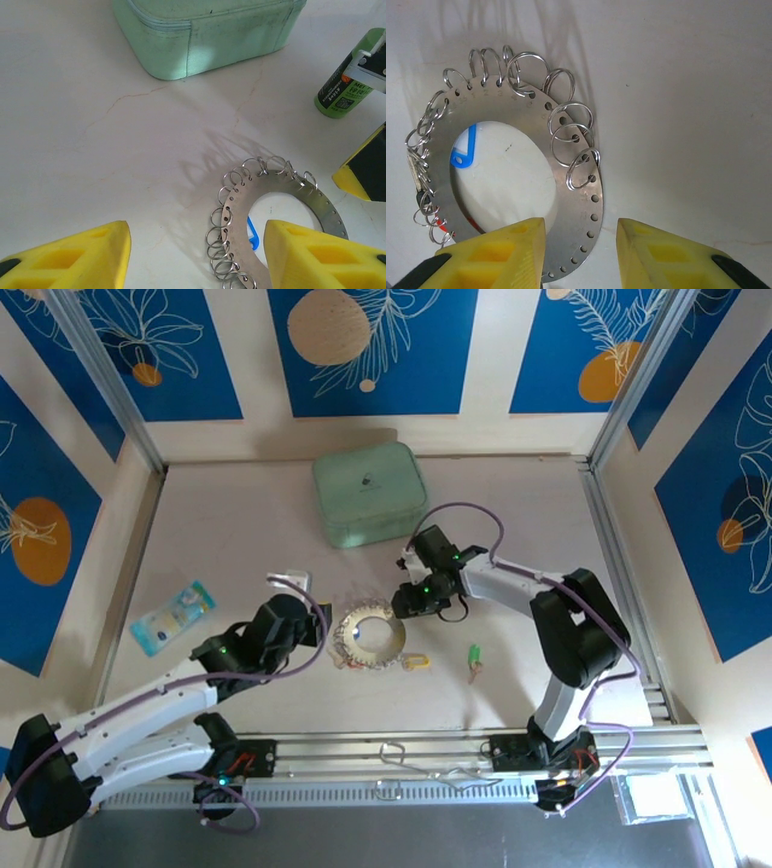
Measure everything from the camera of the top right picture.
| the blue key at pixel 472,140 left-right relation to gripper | left |
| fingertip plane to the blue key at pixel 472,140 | 7 centimetres |
